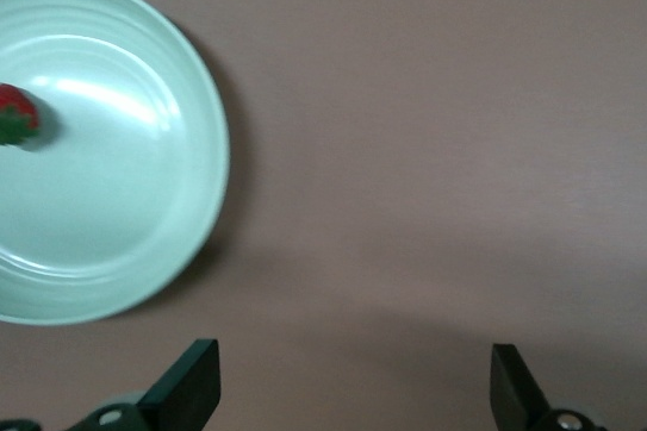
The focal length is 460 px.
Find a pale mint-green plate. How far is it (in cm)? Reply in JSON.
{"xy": [112, 195], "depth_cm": 28.0}
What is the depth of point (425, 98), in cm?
29.9
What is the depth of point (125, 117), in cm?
27.8
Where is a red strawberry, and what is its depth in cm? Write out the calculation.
Location: (19, 120)
Edge pixels: (19, 89), (19, 143)
Size in the image = 143 - 89 = 54 px
Real size: about 3.0 cm
Distance from the camera = focal length * real size / size in the image = 460 * 3.0 / 54 = 25.6 cm
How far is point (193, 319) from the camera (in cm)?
29.4
